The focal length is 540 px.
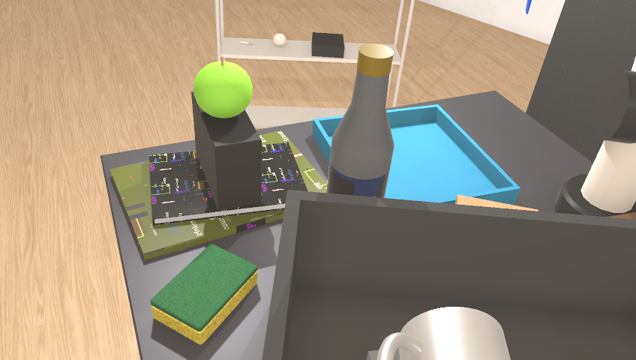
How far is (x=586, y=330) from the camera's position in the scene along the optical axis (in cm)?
52.8

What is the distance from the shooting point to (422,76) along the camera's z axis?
9.306 ft

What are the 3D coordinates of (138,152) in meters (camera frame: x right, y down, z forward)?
(-0.236, -0.036, 0.712)

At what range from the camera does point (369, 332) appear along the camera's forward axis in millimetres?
508

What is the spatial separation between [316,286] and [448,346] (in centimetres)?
20.5

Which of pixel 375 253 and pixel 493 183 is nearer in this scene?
pixel 375 253

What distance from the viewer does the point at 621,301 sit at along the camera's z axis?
0.531 meters

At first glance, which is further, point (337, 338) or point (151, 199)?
point (151, 199)

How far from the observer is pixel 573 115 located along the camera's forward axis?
2.999ft

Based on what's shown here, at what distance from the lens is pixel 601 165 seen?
61.4 cm

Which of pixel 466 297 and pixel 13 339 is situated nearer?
pixel 466 297

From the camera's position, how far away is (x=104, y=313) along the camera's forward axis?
1512mm

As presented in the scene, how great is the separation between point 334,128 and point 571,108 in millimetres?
431

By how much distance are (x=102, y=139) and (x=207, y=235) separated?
177.3 centimetres

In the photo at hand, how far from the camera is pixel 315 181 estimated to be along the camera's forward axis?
674mm

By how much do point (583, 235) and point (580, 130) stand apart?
0.490m

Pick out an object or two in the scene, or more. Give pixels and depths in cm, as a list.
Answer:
- sponge (204, 293): 50.1 cm
- bottle (364, 130): 48.7 cm
- box (229, 157): 56.5 cm

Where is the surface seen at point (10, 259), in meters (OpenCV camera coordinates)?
(-0.934, 0.242, 1.642)
